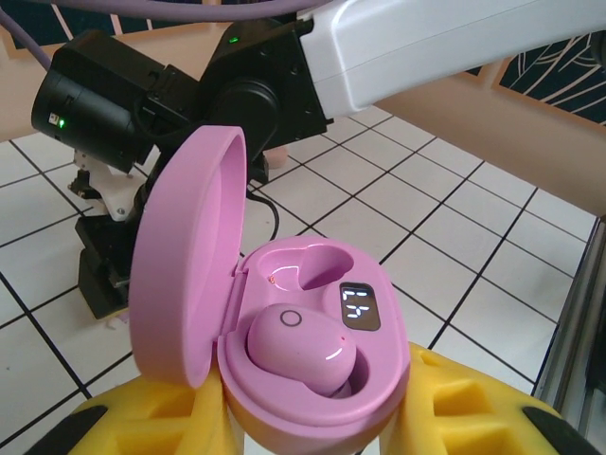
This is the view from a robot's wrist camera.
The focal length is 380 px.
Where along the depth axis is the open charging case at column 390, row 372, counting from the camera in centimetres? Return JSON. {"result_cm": 7.0}
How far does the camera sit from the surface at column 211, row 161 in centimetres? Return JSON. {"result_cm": 6.5}
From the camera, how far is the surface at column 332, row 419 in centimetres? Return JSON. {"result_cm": 6.2}
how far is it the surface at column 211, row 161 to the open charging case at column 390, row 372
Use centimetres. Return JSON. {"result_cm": 5.1}
